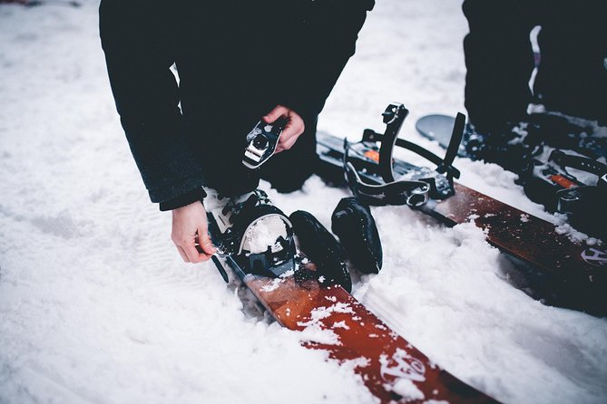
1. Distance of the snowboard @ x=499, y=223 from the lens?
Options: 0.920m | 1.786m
0.920m
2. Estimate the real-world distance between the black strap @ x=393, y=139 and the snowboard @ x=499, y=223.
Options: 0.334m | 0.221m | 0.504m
0.334m
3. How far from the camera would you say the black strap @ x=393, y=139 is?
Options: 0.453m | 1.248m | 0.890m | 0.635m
0.890m
